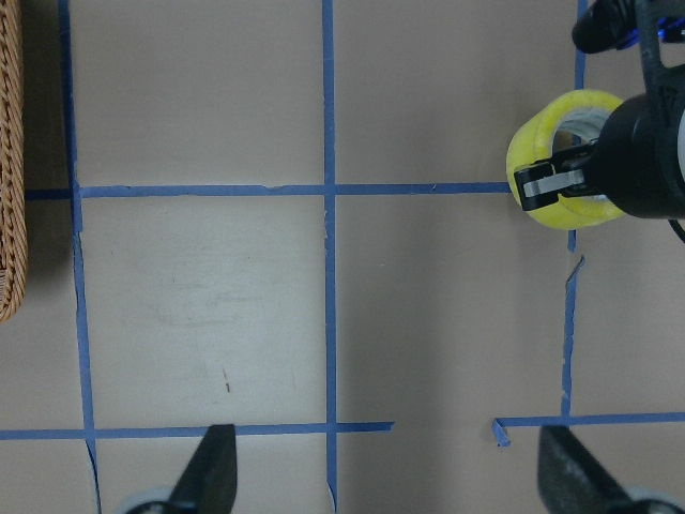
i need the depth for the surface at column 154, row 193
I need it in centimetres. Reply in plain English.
Relative to the camera, the surface at column 154, row 193 sits at a depth of 47.0 cm.
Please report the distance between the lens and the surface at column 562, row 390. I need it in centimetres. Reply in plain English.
Seen from the camera, the surface at column 562, row 390 lies at a depth of 50.9 cm.
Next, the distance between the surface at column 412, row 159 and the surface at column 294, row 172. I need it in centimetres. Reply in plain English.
A straight line from the surface at column 412, row 159 to the surface at column 294, row 172 would be 11.4 cm long.
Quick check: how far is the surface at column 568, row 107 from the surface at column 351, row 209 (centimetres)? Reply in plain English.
The segment joining the surface at column 568, row 107 and the surface at column 351, row 209 has a length of 20.6 cm.
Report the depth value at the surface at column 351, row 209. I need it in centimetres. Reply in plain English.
The depth of the surface at column 351, row 209 is 48.0 cm.
